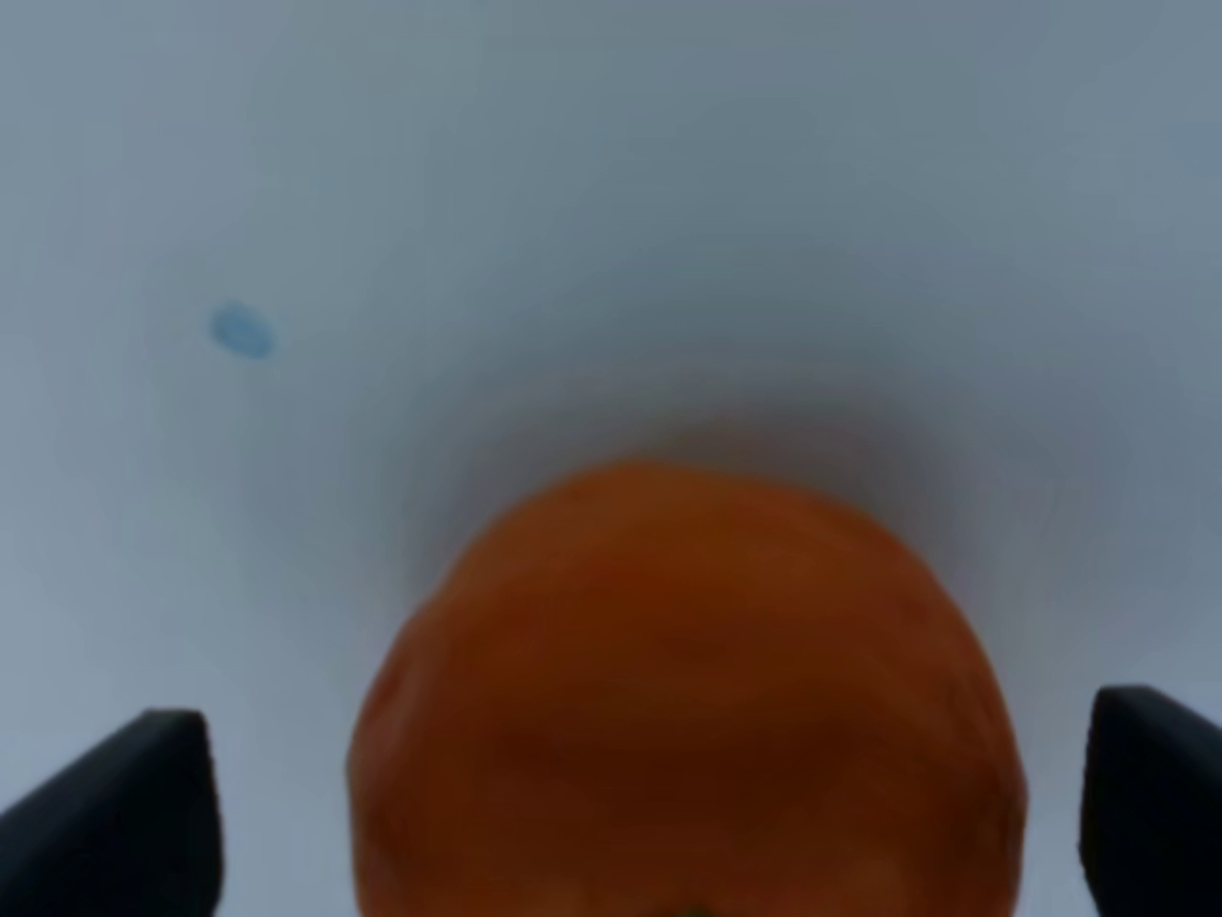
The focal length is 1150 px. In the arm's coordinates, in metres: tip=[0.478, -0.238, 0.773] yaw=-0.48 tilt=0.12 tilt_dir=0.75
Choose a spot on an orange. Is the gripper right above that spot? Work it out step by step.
Orange: at (690, 705)
Going straight down, the gripper lands at: (654, 761)
Error right in the picture ≈ 0.003 m
Error up in the picture ≈ 0.009 m
Picture right, in the arm's axes = (cos(yaw), sin(yaw)) = (cos(-0.48), sin(-0.48)) = (0.887, -0.462)
Picture up, in the arm's axes = (-sin(yaw), cos(yaw)) = (0.462, 0.887)
Move = error right × picture right + error up × picture up = 0.003 × (0.887, -0.462) + 0.009 × (0.462, 0.887) = (0.007, 0.007) m
New position = tip + move = (0.478, -0.238) + (0.007, 0.007) = (0.485, -0.231) m
Distance to move = √(0.007² + 0.007²) = 0.010 m
Lined up (within 0.02 m)? 0.010 < 0.02, so yes
